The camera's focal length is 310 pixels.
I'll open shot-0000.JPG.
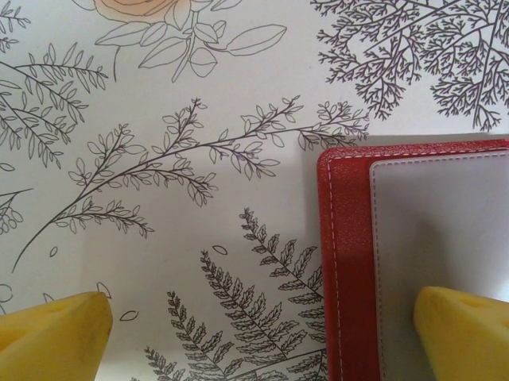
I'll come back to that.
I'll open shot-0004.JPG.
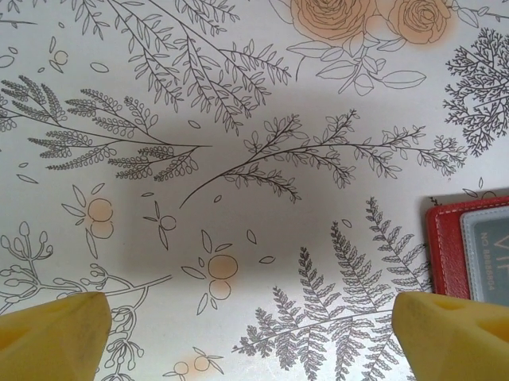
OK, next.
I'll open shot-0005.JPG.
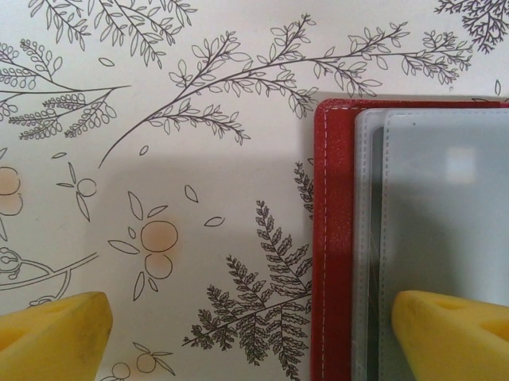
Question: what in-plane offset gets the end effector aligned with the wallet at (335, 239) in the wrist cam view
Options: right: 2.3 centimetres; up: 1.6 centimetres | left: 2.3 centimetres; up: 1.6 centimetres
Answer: right: 2.3 centimetres; up: 1.6 centimetres

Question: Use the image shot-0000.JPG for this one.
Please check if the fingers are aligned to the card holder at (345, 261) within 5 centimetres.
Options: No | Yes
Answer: Yes

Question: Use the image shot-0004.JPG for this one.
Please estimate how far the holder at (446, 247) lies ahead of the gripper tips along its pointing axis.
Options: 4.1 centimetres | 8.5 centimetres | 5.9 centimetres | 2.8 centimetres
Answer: 4.1 centimetres

